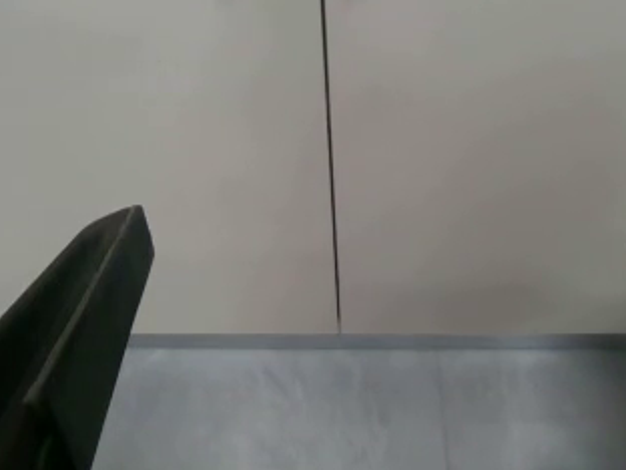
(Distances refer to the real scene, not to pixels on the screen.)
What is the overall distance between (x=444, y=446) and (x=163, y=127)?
1.483 feet

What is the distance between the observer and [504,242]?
22.29 inches

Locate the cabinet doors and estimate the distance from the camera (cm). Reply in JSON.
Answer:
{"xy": [330, 87], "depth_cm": 45.7}

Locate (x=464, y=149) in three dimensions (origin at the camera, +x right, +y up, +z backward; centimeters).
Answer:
(11.4, 6.4, -49.3)

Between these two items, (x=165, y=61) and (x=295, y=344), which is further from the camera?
(x=295, y=344)

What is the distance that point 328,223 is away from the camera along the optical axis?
0.56 m

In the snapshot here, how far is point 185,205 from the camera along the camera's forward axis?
1.807 ft

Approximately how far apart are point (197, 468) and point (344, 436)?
0.16 m

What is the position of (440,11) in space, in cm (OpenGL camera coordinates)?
(8.0, 14.0, -41.1)

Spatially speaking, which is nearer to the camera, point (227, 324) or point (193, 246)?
point (193, 246)

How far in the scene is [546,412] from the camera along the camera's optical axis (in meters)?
0.72

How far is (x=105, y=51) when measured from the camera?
0.45m

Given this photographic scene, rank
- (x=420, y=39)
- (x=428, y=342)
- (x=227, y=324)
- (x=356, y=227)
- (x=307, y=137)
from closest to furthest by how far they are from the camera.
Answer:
(x=420, y=39) → (x=307, y=137) → (x=356, y=227) → (x=227, y=324) → (x=428, y=342)

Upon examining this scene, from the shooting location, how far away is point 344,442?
711 mm

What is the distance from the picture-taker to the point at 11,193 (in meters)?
0.55

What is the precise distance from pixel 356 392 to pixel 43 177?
1.340 feet

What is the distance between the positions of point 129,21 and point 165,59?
33 mm

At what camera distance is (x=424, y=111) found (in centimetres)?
46.7
